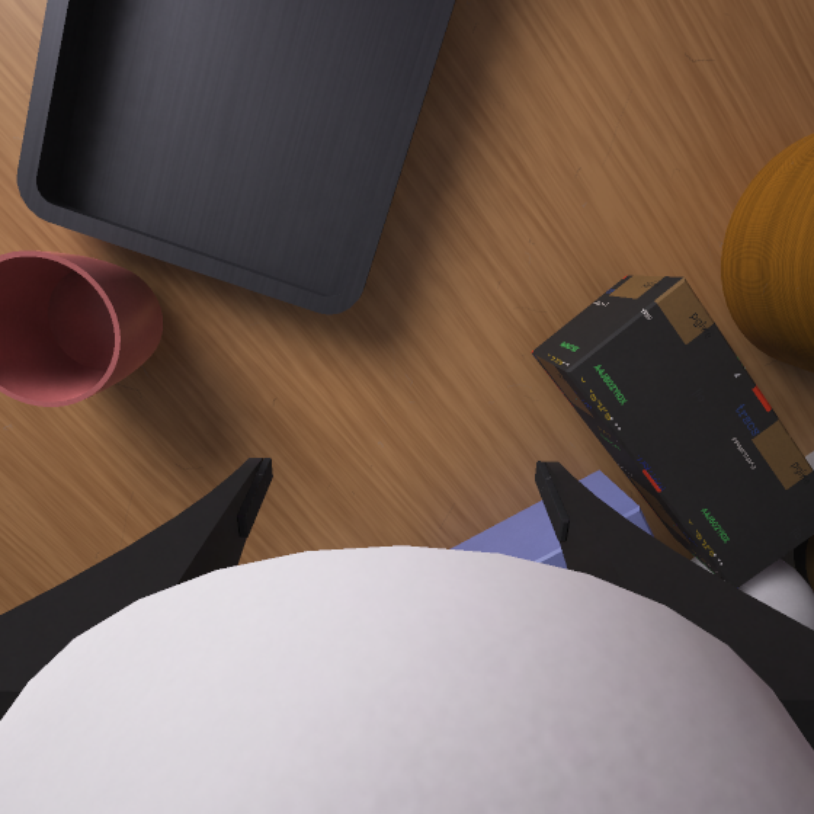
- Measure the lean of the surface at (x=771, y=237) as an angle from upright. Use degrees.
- 4 degrees
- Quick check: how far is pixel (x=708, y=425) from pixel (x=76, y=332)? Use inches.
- 7in
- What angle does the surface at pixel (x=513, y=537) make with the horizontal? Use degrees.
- 90 degrees
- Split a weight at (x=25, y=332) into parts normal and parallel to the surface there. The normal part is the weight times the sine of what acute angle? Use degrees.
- 5 degrees
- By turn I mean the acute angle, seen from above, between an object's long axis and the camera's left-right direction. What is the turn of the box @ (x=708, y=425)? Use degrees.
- 50 degrees
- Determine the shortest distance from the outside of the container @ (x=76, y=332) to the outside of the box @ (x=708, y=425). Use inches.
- 5in
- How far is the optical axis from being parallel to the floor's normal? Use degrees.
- 14 degrees
